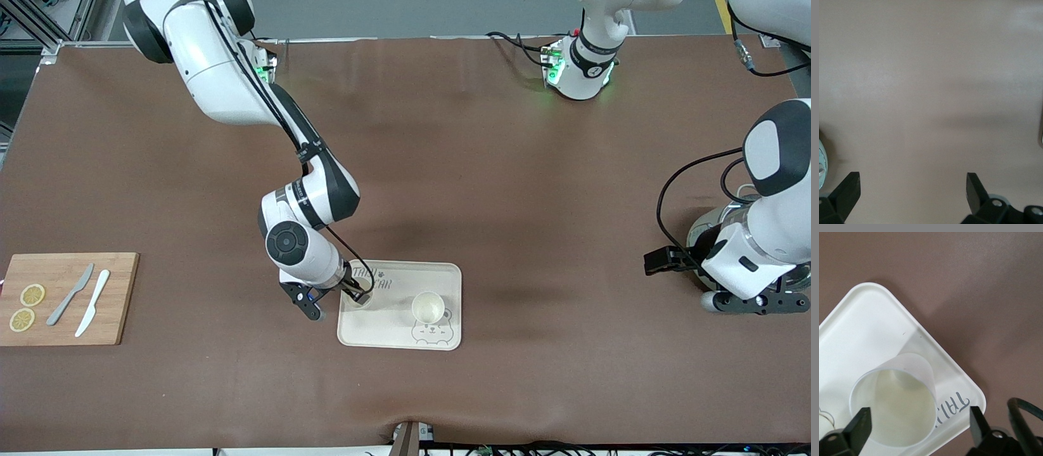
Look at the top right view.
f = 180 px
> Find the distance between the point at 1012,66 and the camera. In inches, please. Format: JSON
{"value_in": 18.9}
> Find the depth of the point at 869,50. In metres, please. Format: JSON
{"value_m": 0.461}
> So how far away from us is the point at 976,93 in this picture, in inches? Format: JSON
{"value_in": 19.2}
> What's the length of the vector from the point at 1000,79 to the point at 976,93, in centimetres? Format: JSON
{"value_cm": 7.4}
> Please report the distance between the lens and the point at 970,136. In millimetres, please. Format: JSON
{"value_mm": 505}
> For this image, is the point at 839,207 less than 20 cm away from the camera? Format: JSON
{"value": true}
